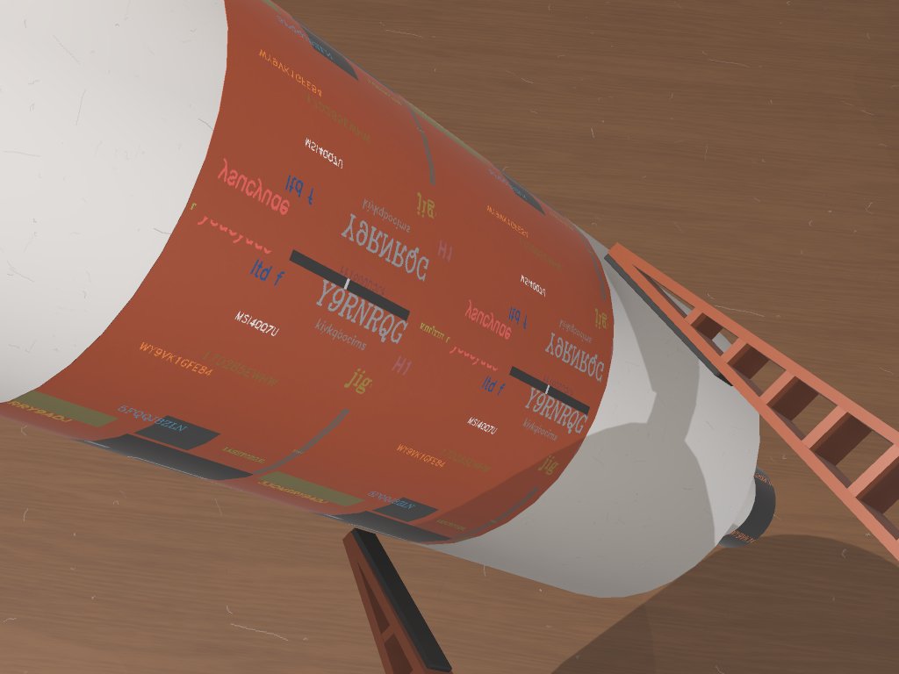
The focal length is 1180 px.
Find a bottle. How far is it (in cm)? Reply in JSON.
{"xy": [340, 304], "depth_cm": 19.7}
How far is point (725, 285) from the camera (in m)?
0.595
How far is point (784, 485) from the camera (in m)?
0.521
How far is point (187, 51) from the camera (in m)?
0.171
